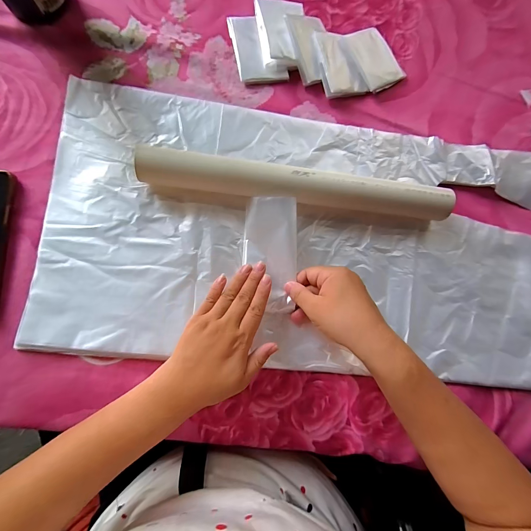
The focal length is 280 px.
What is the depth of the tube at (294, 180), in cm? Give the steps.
Endpoints: (134, 163), (453, 209)
Real size ≈ 36.7 cm
Apparent size = sqrt((453 - 134)^2 + (209 - 163)^2) = 322 px
Depth = focal length * real size / apparent size = 280 * 36.7 / 322 = 31.9 cm
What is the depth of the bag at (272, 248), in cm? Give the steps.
Endpoints: (270, 197), (270, 313)
Real size ≈ 13.2 cm
Apparent size = 313 - 197 = 116 px
Depth = focal length * real size / apparent size = 280 * 13.2 / 116 = 31.9 cm
